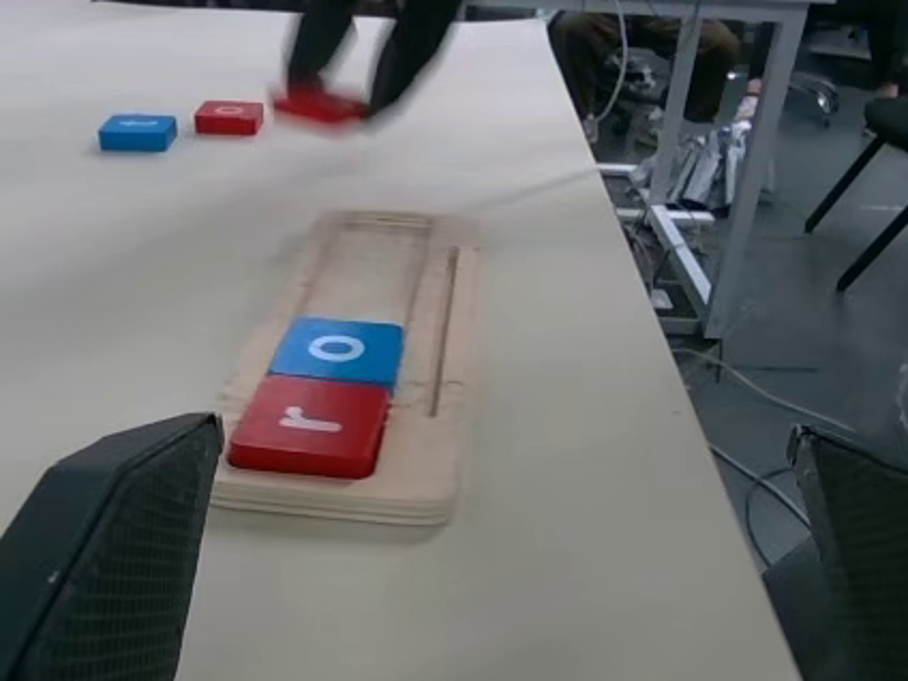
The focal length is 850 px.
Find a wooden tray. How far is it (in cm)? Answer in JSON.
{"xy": [371, 266], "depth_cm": 27.4}
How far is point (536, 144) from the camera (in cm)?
41.7
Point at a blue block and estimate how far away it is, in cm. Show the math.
Position in the image: (324, 347)
Edge pixels: (282, 343), (401, 357)
Size in pixels = sqrt((401 - 282)^2 + (357 - 343)^2) = 120 px
Real size ≈ 3.1 cm
Depth = focal length * real size / size in pixels = 850 * 3.1 / 120 = 22.0 cm
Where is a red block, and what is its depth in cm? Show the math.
Position in the image: (305, 427)
Edge pixels: (239, 420), (382, 434)
Size in pixels = sqrt((382 - 239)^2 + (434 - 420)^2) = 144 px
Real size ≈ 3.2 cm
Depth = focal length * real size / size in pixels = 850 * 3.2 / 144 = 18.9 cm
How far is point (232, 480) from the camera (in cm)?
17.6
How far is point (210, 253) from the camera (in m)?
0.28
